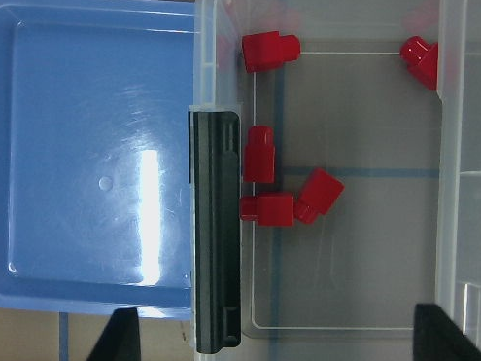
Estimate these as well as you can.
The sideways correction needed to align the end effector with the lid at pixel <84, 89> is 0.180 meters left.
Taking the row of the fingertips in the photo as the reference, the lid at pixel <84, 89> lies above it.
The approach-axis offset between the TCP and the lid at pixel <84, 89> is 0.332 meters.
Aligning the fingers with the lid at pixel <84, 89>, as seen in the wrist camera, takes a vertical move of 0.089 meters up.
